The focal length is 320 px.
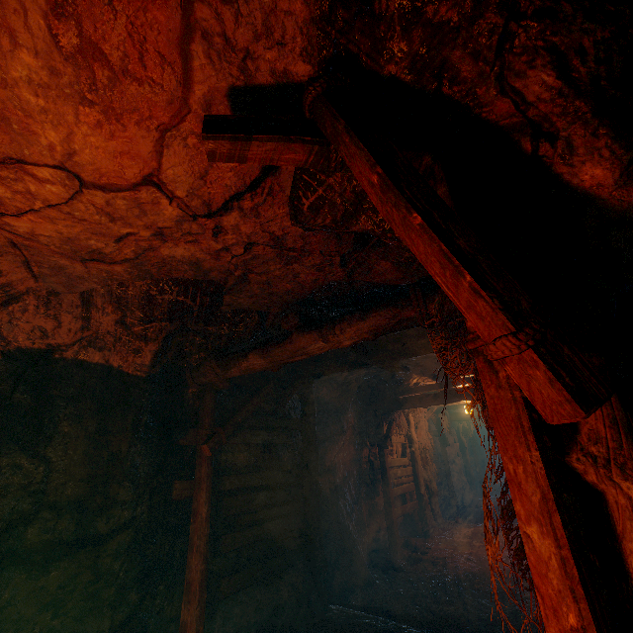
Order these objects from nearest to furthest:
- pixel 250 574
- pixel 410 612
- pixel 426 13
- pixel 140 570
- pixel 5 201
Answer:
1. pixel 426 13
2. pixel 5 201
3. pixel 140 570
4. pixel 250 574
5. pixel 410 612

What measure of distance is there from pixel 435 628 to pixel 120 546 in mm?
5072

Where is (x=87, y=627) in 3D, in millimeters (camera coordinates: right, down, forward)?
(-2675, 3634, 3697)

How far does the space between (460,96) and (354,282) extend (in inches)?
92.3

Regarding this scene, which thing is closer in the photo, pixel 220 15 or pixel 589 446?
pixel 589 446

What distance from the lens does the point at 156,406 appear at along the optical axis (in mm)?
4613

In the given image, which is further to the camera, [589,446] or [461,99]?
[461,99]

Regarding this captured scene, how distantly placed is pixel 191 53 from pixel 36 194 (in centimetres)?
164

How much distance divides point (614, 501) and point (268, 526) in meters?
5.67

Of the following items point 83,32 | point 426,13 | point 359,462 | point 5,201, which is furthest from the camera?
point 359,462

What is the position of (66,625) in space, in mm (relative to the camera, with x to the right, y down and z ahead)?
(-2854, 3532, 3617)

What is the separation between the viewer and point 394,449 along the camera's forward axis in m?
10.5

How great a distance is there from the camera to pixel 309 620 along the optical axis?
520 cm

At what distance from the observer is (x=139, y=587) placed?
4.11 meters

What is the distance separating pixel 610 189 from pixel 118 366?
491cm

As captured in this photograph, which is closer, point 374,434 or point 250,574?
point 250,574

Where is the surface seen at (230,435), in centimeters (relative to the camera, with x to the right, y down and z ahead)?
(-145, 202, 535)

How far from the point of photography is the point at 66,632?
3.61m

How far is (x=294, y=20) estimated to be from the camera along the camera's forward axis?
5.21ft

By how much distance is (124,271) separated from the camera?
3484 mm

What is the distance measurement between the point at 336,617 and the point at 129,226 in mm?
6731

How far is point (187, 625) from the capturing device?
3904 millimetres

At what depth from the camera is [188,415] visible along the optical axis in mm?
4859
